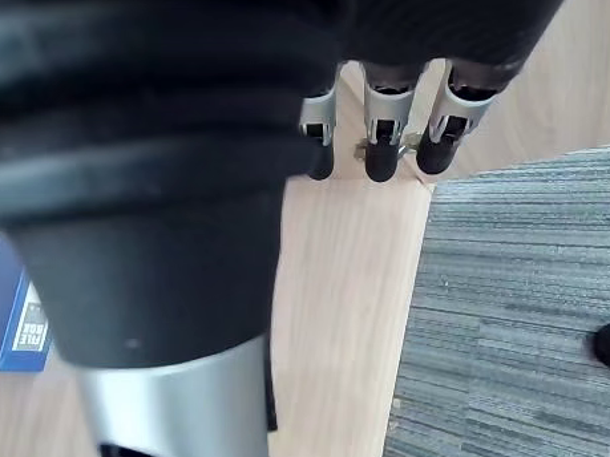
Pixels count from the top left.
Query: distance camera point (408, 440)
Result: 614 millimeters.
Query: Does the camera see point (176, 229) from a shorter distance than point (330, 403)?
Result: Yep.
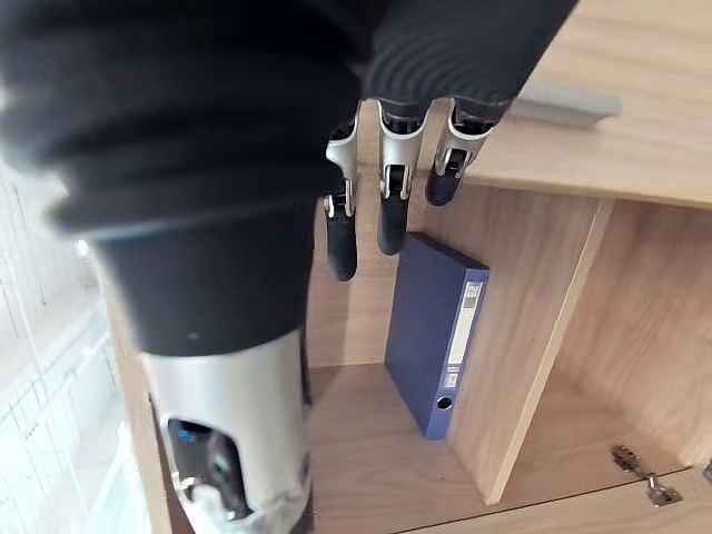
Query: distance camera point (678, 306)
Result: 548 millimeters.
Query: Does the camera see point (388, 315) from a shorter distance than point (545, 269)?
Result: Nope.
